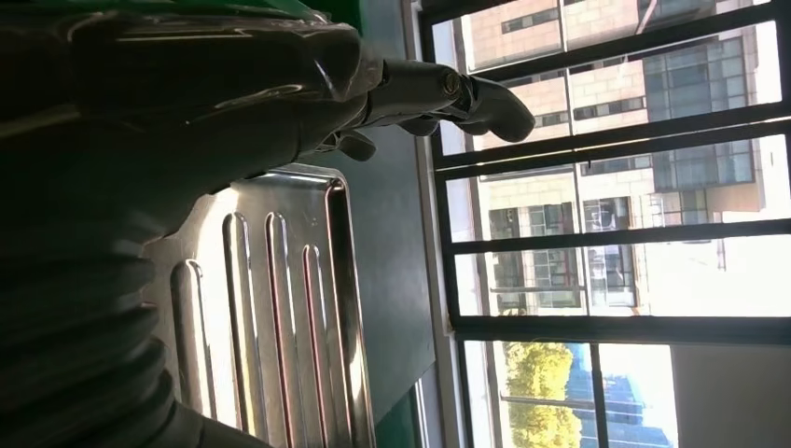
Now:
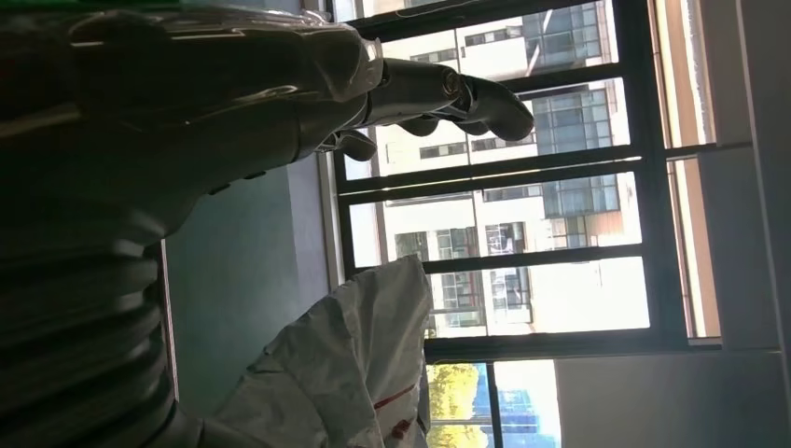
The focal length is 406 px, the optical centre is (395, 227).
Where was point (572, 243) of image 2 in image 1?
[688, 219]
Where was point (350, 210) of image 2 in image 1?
[446, 186]
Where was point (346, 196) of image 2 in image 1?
[442, 172]
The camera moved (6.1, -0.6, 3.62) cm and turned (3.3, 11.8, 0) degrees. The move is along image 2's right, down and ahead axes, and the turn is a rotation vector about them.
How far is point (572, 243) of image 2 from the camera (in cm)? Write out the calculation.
Match in image 1: (688, 219)
Lens distortion: small
With the camera's turn undone = (688, 219) rotated by (-3.3, -11.8, 0) degrees = (576, 242)
Parallax in x = 576 - 572 = 4 px, too small to triangulate
Depth: about 263.4 cm
